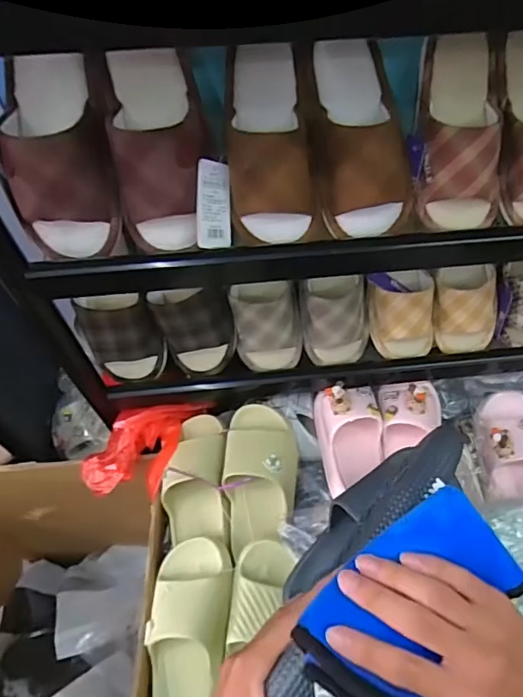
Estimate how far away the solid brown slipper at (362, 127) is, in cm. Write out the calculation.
Edge pixels: (344, 39), (373, 236)
Physical size across the line of sight ≈ 21.5 cm
Apparent size = √((373 - 344)² + (236 - 39)²) = 199 px
Focal length ≈ 520 px
Depth = focal length · physical size / apparent size = 520 · 21.5 / 199 = 56.2 cm
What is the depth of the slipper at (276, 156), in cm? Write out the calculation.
Edge pixels: (247, 44), (282, 244)
Physical size across the line of sight ≈ 22.2 cm
Apparent size = √((282 - 247)² + (244 - 44)²) = 203 px
Depth = focal length · physical size / apparent size = 520 · 22.2 / 203 = 56.9 cm
